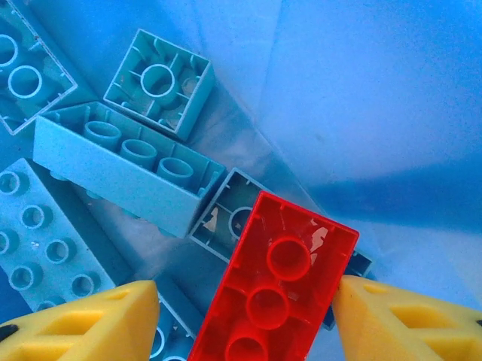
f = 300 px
<question>fingers to the red studded plastic brick at (275, 271) how far
I need it in cm.</question>
<answer>1.7 cm.</answer>
